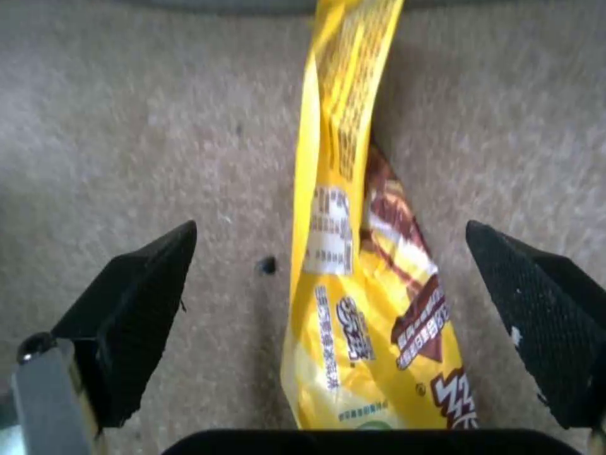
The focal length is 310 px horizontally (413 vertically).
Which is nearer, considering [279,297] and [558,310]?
[558,310]

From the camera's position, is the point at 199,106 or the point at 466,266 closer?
the point at 466,266

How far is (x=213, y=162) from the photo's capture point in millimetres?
194

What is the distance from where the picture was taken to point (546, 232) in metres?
0.159

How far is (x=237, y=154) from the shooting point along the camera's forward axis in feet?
0.636

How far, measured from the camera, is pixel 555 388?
0.259 feet

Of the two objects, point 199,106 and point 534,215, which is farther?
point 199,106

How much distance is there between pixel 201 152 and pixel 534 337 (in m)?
0.182

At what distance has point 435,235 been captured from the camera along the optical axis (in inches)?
6.59

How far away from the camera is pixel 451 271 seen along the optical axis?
160mm

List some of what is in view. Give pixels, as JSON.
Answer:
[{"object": "yellow snack wrapper", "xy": [353, 266]}]

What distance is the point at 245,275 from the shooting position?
0.175m

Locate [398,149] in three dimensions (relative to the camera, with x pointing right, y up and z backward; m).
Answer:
(0.056, 0.034, -0.179)

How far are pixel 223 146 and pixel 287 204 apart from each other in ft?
0.172

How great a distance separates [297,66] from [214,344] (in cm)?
14.1

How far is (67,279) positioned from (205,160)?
3.85 inches

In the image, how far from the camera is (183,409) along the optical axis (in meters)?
0.161

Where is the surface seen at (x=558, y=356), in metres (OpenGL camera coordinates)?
(0.066, -0.025, -0.078)
